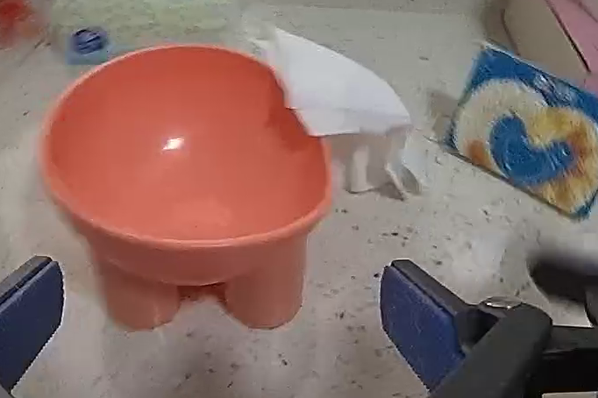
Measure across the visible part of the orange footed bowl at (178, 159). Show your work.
True size ≈ 12.3 cm
Edge pixels: (48, 188), (330, 185)
Apparent size = √((330 − 48)² + (188 − 185)²) = 282 px
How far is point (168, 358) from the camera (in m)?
0.294
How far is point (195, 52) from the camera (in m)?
0.347
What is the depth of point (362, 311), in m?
0.310
